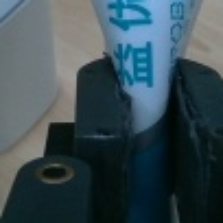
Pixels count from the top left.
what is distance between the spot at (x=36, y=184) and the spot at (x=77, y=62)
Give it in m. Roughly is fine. Approximately 0.24 m.
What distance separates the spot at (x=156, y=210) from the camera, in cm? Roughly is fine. Roughly 10 cm from the viewpoint.
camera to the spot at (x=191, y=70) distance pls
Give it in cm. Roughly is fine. It's roughly 10 cm from the lens.
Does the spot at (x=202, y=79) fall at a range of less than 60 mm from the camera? nope
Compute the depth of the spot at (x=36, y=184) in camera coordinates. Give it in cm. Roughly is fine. It's roughly 7 cm from the lens.
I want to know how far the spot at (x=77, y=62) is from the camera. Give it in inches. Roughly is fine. I'd estimate 12 in.
